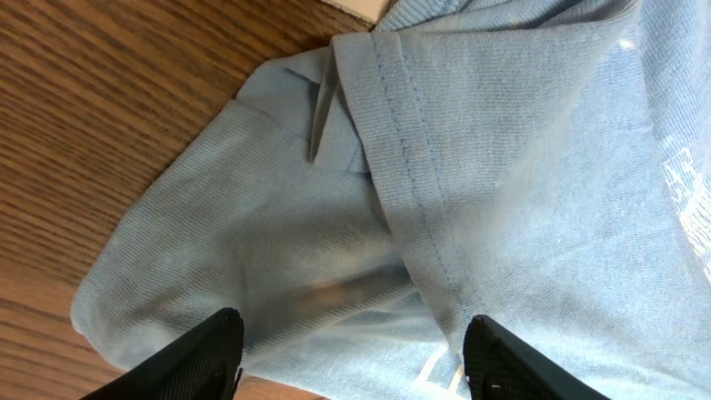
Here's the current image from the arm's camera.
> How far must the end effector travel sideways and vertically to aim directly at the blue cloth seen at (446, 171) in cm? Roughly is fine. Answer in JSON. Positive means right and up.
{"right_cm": 2, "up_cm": 4}
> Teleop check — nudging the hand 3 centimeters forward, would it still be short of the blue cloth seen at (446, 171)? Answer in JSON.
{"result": false}
